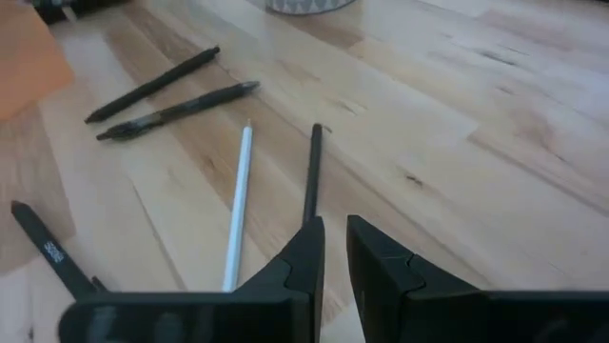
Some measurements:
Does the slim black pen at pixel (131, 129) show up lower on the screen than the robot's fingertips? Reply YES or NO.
NO.

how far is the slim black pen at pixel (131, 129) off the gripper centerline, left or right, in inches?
Measured sideways from the fingers, the position of the slim black pen at pixel (131, 129) is 6.1 in to the left.

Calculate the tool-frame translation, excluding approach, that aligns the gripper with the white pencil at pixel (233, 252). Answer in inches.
To center the white pencil at pixel (233, 252) on the tool axis, the gripper moves 2.0 in to the left and 1.9 in down.

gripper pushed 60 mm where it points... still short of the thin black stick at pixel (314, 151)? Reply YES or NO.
YES

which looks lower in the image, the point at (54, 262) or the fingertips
In the image, the point at (54, 262) appears lower than the fingertips.

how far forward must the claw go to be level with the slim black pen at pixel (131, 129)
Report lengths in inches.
In the gripper's forward direction, the gap from the tips to the slim black pen at pixel (131, 129) measures 6.1 in.

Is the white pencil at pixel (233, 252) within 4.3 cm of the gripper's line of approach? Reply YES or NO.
NO

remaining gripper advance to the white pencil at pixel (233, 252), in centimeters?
The remaining forward travel before the fingers are even with the white pencil at pixel (233, 252) is 5.4 cm.

